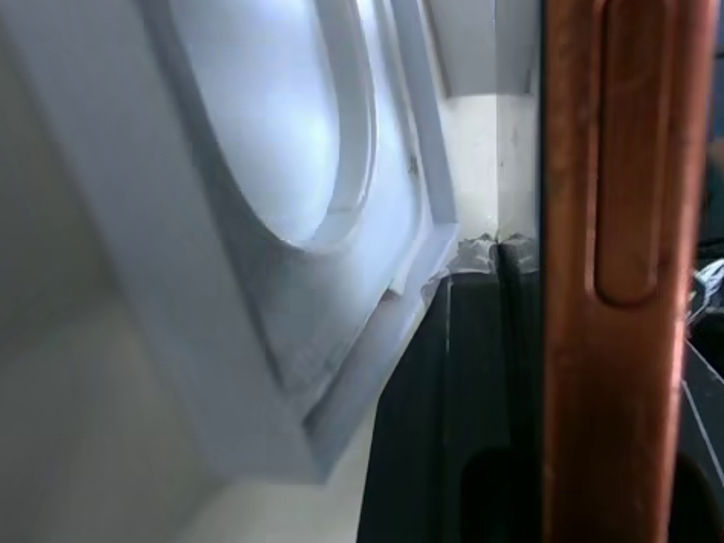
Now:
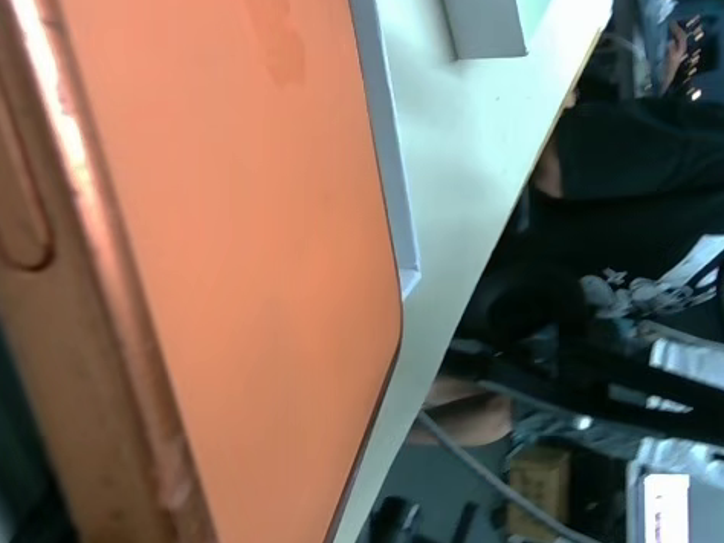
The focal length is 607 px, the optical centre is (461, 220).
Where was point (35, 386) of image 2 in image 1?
moved
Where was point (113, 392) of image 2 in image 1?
moved
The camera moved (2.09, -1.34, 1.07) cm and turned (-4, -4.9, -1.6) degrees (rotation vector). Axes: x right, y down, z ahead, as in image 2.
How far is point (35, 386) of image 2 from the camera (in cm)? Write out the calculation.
Same point in image 1: it moved, so can't triangulate
Depth by eye ≈ 5.5 cm
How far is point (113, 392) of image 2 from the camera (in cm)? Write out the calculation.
Same point in image 1: it moved, so can't triangulate
Depth by eye ≈ 5.6 cm
